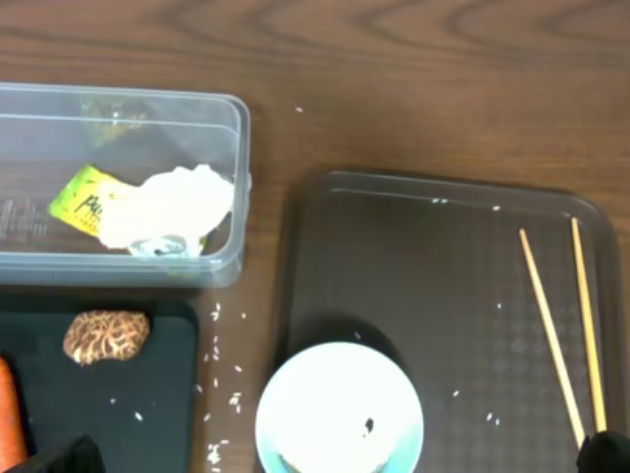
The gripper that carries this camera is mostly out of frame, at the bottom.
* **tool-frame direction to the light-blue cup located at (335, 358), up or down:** down
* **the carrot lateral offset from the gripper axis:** left by 25 cm
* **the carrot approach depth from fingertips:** 21 cm
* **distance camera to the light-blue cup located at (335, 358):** 38 cm
